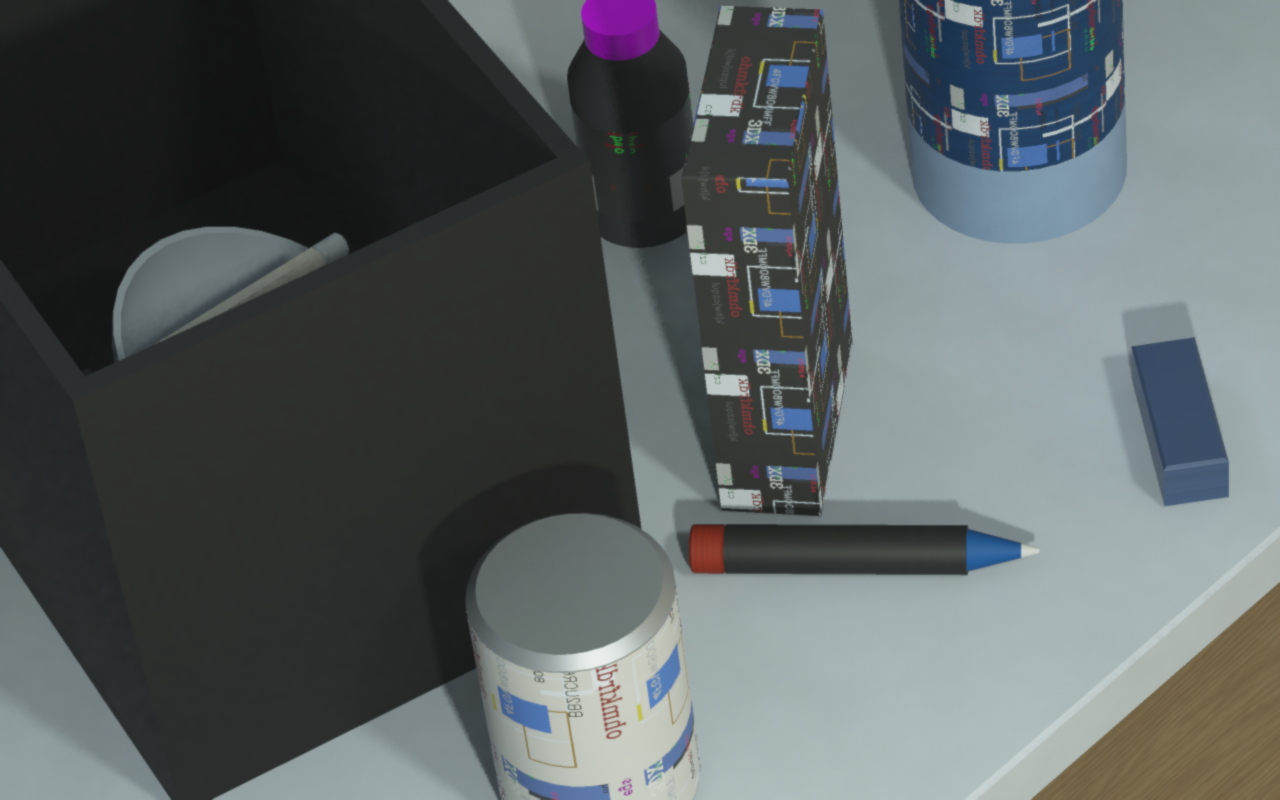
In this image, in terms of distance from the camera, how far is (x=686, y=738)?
1.69m

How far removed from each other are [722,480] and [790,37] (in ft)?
0.59

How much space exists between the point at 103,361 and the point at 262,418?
279 mm

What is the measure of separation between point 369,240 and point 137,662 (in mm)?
286

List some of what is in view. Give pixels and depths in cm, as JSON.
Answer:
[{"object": "bottle", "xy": [632, 121], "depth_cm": 186.8}, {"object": "block", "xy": [1180, 422], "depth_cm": 179.2}]

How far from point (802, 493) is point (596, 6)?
0.22 meters

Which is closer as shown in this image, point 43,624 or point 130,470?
point 130,470

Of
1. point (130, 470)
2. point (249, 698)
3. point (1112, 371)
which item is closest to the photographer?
point (130, 470)

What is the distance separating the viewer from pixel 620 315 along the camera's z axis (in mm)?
1893

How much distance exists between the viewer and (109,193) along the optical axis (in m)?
1.93

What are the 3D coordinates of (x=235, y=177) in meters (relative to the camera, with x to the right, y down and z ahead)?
(-0.169, -0.093, 1.965)

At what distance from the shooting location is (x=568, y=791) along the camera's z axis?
1.67 m

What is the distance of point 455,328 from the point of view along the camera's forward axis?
1.65 meters

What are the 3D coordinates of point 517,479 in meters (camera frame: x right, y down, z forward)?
(-0.045, 0.029, 1.716)

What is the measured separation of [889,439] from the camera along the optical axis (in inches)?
72.09

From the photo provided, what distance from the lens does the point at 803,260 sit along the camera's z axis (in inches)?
67.94

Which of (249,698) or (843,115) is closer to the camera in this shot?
(249,698)

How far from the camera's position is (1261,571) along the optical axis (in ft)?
5.85
